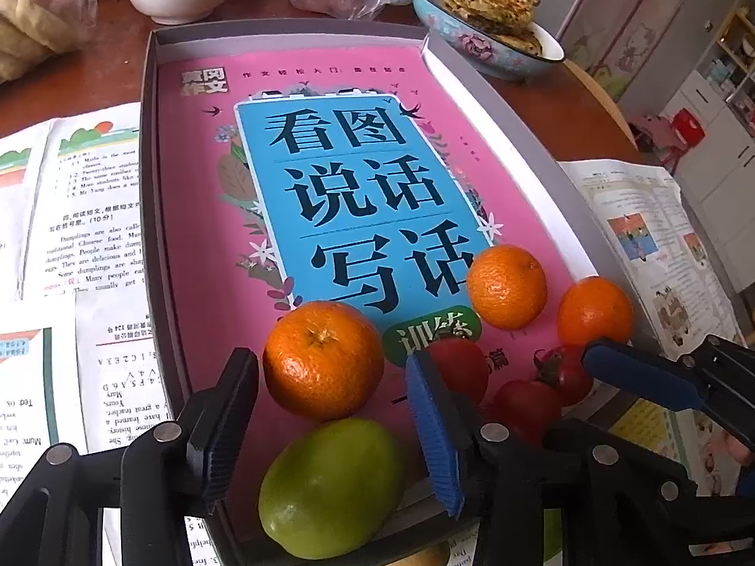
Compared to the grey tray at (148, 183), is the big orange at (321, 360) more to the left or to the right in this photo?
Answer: Right
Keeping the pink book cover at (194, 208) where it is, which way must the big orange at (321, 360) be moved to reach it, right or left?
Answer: Left
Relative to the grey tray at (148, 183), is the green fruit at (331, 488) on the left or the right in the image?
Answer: Right
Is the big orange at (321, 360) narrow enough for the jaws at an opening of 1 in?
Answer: No
